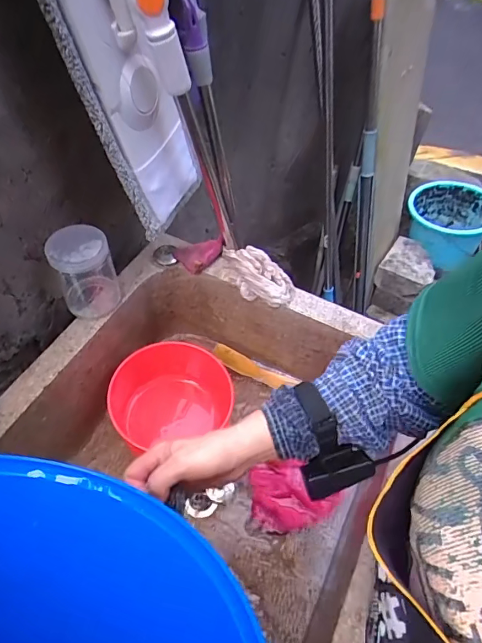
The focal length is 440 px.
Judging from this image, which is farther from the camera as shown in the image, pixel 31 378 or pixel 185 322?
pixel 185 322

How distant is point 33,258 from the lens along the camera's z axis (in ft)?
2.002

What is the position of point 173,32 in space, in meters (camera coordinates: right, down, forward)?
(-0.075, -0.321, 0.488)

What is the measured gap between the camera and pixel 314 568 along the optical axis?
66.2cm

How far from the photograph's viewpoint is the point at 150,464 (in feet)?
1.379

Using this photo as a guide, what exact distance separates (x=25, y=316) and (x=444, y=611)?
2.002 feet

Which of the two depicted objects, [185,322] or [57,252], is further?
[185,322]

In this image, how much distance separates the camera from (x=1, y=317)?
1.984ft

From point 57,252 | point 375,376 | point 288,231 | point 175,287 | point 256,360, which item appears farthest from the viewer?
point 288,231

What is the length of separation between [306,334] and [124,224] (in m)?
0.358

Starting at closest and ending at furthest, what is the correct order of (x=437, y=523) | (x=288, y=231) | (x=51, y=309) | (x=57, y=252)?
(x=437, y=523) → (x=57, y=252) → (x=51, y=309) → (x=288, y=231)

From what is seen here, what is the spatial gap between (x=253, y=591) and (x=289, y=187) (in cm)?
110.7

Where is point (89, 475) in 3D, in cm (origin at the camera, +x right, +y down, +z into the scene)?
(-10.6, 10.8, 30.9)

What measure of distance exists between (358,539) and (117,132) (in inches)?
24.24

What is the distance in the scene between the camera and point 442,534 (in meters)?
0.244

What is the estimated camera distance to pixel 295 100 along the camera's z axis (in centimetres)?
107.7

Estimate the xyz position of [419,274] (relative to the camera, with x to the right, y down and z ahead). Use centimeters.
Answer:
(63.1, -16.6, 155.1)

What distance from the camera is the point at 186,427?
3.082 feet

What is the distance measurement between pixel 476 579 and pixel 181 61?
56.2 cm

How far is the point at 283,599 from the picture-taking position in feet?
2.083

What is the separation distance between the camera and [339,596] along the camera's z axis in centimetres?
61.3

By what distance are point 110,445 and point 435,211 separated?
1.582m

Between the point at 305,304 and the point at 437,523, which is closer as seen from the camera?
the point at 437,523
